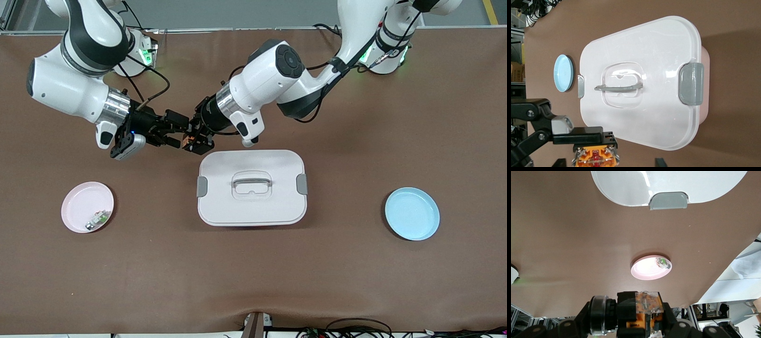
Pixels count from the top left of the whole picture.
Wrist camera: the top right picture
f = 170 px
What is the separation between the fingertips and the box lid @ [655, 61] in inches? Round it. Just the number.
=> 8
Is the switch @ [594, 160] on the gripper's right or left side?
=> left
